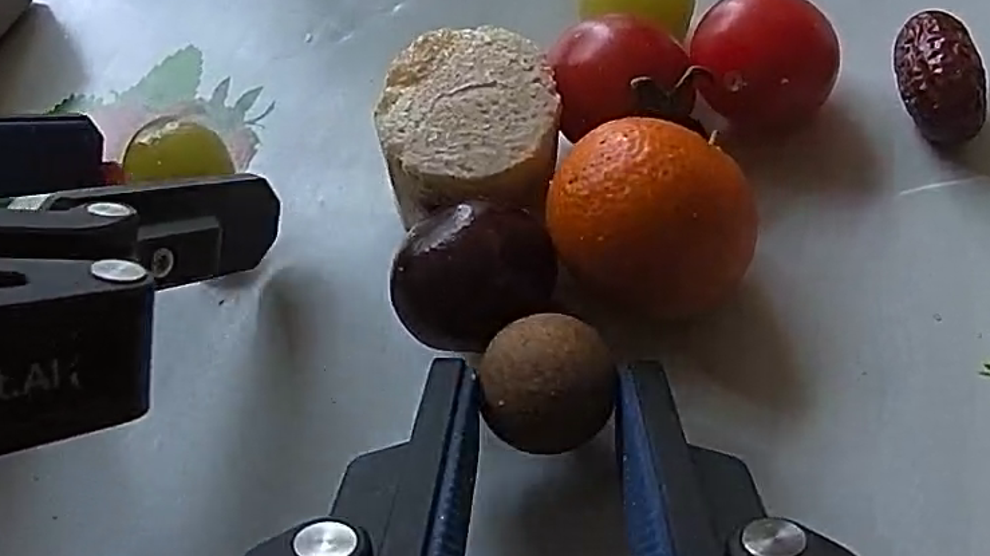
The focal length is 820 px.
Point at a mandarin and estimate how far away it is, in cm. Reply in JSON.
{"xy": [650, 217], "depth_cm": 12.5}
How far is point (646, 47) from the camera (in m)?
0.154
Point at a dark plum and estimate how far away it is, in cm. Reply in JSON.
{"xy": [473, 278], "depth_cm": 13.1}
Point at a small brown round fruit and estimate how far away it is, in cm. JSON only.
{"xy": [549, 385], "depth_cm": 11.3}
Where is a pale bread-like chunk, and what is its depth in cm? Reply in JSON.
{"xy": [473, 123], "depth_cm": 14.7}
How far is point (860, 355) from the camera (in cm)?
13.3
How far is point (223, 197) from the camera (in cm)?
14.5
